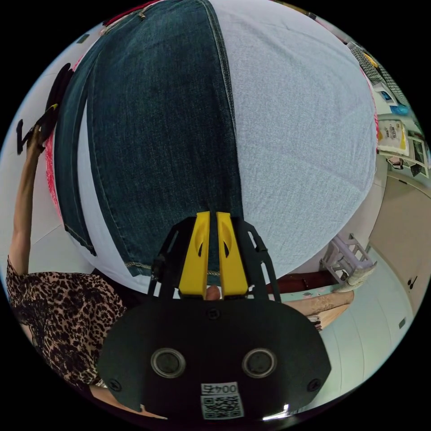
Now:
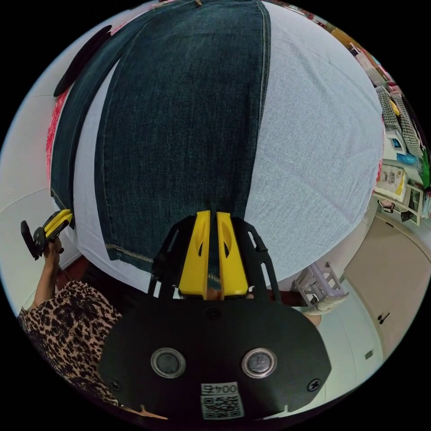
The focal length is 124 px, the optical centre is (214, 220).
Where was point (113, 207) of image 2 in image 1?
[123, 228]
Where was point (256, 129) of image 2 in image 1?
[229, 118]
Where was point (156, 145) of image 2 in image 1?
[143, 164]
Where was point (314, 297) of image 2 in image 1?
[343, 273]
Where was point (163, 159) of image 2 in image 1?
[153, 174]
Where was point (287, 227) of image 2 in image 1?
[292, 210]
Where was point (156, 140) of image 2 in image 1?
[142, 159]
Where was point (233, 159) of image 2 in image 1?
[216, 156]
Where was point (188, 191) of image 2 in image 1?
[183, 198]
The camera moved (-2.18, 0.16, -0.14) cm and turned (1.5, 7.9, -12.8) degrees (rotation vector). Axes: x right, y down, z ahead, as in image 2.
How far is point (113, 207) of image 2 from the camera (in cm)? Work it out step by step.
Match in image 1: (123, 228)
Lens distortion: too large to triangulate
Depth ≈ 17.9 cm
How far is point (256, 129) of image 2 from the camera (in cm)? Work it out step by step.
Match in image 1: (229, 118)
Lens distortion: too large to triangulate
Depth ≈ 11.0 cm
